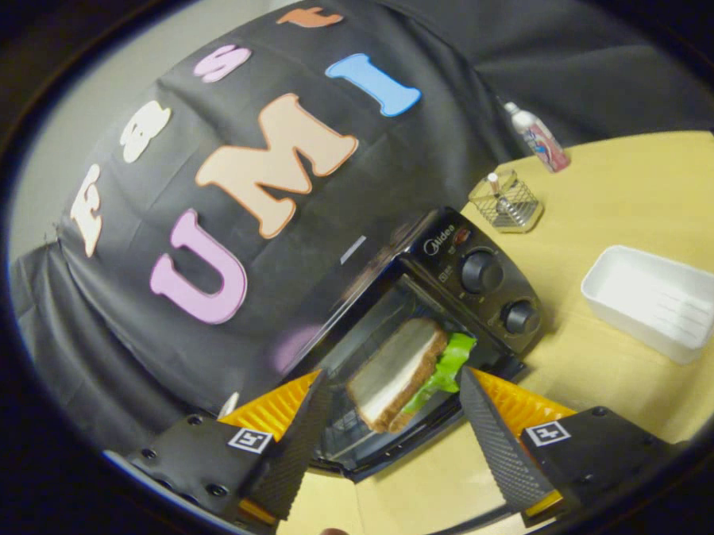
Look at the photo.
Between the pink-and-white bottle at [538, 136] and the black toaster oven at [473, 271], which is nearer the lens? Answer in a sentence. Of the black toaster oven at [473, 271] and the pink-and-white bottle at [538, 136], the shallower in depth is the black toaster oven.
